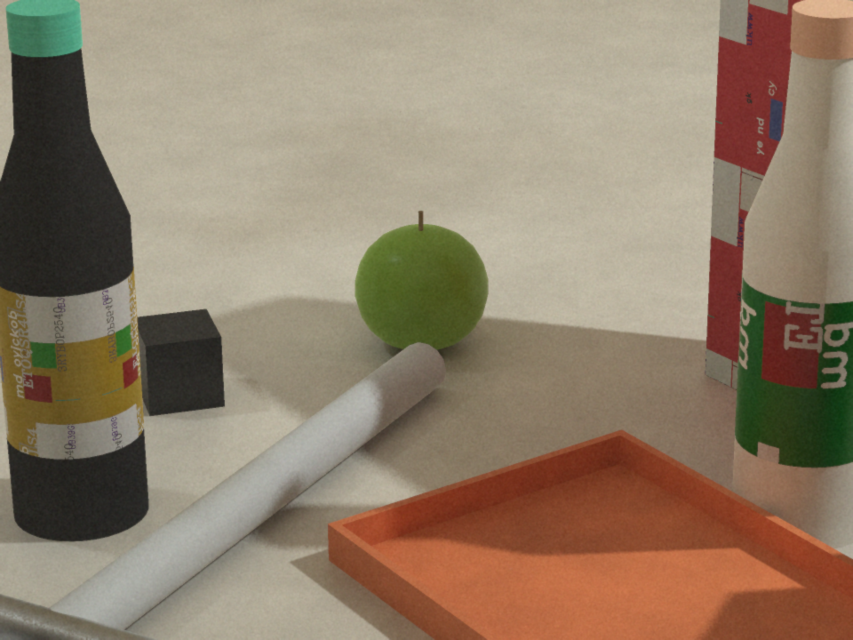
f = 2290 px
Query: How far off is the bottle near (66, 299) from whoever took this picture (metres)? Return JSON.
Result: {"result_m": 0.953}
Query: the depth at the spot at pixel (539, 466) (metres)? Return JSON.
Result: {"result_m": 1.026}
Query: Could you estimate how far the block near (180, 362) is from the camera (metres)? Return JSON.
Result: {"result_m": 1.108}
Query: Camera distance of the spot at pixel (44, 236) (metres)? Return JSON.
Result: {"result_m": 0.943}
Query: What's the z-distance of the spot at pixel (11, 501) from the camera (metres)? Return JSON.
Result: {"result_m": 1.032}
Query: How far from the camera would you say the spot at pixel (622, 374) is (metres)? Return JSON.
Result: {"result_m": 1.154}
Query: is the spot at pixel (567, 639) more distant from the lens than the spot at pixel (143, 300)
Return JSON.
Result: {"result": false}
